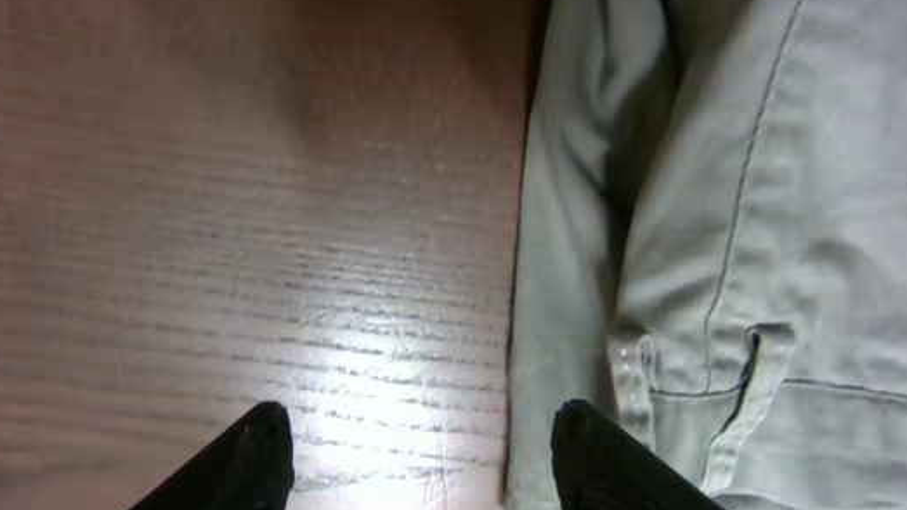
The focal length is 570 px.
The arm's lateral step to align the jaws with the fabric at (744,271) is 9 cm to the right.
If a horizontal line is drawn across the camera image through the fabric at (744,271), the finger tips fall below it.
